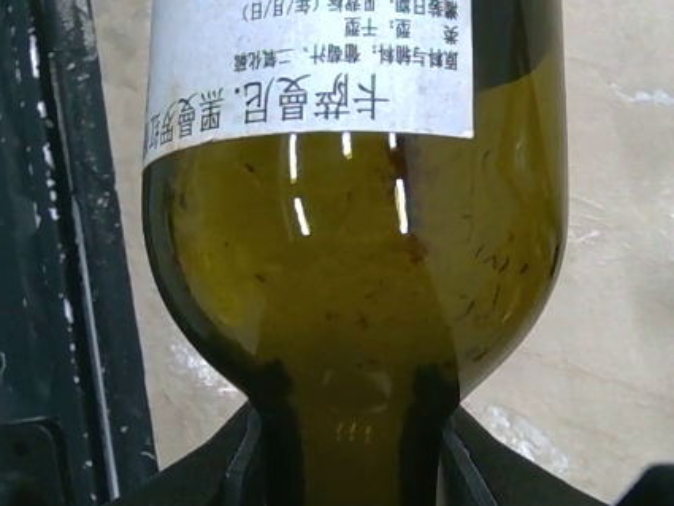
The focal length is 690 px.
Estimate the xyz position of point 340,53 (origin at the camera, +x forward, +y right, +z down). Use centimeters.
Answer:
(9.0, 0.0, -2.6)

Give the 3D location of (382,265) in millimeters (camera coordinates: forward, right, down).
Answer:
(94, 6, 2)

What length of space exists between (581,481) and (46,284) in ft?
0.798

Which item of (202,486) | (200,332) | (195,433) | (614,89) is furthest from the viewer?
(195,433)

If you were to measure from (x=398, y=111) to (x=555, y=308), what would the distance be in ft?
0.706

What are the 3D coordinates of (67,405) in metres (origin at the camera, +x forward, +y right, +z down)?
(0.307, -0.118, 0.066)

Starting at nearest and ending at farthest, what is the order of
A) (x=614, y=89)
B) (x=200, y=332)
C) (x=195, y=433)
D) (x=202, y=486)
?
1. (x=202, y=486)
2. (x=200, y=332)
3. (x=614, y=89)
4. (x=195, y=433)

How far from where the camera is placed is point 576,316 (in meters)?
0.283

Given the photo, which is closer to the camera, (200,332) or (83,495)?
(200,332)

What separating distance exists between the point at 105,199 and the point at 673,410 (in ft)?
0.845

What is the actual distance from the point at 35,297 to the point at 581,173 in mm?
241

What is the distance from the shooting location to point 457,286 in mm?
96

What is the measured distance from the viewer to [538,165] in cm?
10.1

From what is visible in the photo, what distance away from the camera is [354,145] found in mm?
90

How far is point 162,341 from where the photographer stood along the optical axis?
0.304 m

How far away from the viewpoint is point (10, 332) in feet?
1.009

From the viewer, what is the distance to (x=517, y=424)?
286 millimetres

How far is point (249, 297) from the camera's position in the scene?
99mm

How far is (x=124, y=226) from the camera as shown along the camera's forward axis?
306 millimetres

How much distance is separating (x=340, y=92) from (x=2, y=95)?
26.9cm

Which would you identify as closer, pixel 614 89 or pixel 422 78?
pixel 422 78

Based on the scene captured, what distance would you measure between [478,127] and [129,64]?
24.9 cm

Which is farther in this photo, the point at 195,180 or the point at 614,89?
the point at 614,89
